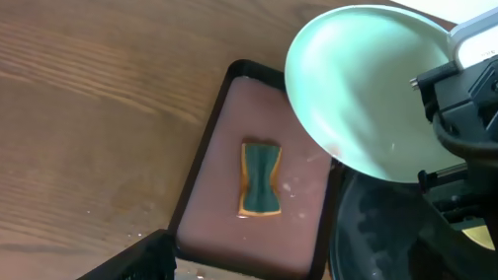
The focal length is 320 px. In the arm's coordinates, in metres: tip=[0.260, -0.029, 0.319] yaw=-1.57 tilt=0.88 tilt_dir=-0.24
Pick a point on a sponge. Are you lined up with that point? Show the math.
Sponge: at (261, 157)
Going straight down, the gripper lands at: (218, 260)
Gap right in the image ≈ 0.043 m
Gap up in the image ≈ 0.127 m
Image right, in the arm's axes = (cos(yaw), sin(yaw)) = (cos(-1.57), sin(-1.57)) = (0.001, -1.000)
Image up, in the arm's axes = (-sin(yaw), cos(yaw)) = (1.000, 0.001)
Move = gap right * image right + gap up * image up = 0.043 * (0.001, -1.000) + 0.127 * (1.000, 0.001) = (0.127, -0.043) m
Target = tip + move = (0.260, -0.029) + (0.127, -0.043) = (0.387, -0.072) m
Length of the move = sqrt(0.127^2 + (-0.043)^2) = 0.134 m
Lined up (within 0.02 m)? 0.134 >= 0.02, so no
